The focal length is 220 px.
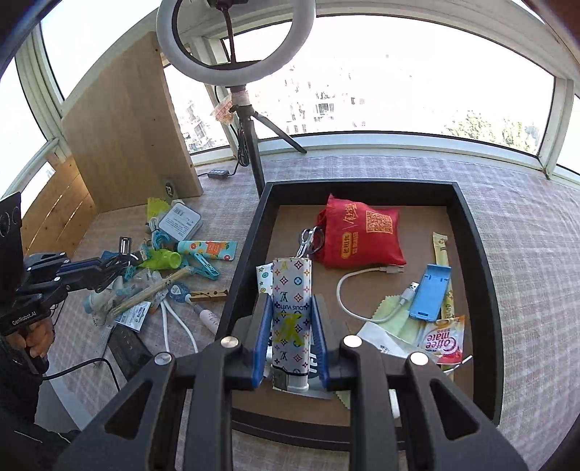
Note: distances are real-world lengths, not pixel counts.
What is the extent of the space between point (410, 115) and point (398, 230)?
305mm

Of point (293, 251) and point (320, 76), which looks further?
point (320, 76)

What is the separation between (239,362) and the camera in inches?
2.83

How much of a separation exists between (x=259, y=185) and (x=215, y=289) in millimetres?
196

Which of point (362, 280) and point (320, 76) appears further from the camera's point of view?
point (320, 76)

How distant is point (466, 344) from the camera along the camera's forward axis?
18.6 centimetres

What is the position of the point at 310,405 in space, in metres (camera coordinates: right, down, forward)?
(0.021, 0.181, 0.196)

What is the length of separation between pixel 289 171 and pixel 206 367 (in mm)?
436

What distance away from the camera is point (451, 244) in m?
0.271

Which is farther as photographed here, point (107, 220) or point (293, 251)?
point (107, 220)

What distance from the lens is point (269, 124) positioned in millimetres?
385

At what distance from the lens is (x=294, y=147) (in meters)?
0.463

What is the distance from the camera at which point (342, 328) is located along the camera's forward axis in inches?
3.54

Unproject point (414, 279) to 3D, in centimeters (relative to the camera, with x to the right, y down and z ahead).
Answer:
(16.1, 5.0, 25.6)

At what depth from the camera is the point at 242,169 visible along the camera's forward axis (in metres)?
0.503

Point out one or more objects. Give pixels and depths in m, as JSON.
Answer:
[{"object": "red pouch", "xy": [363, 232], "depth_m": 0.268}, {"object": "black tray", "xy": [477, 254], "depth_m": 0.208}, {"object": "white patterned tube", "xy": [292, 308], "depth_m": 0.113}, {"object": "blue phone stand", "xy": [431, 292], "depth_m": 0.228}]

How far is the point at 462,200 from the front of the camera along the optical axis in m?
0.257

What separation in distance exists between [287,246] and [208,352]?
0.875 ft
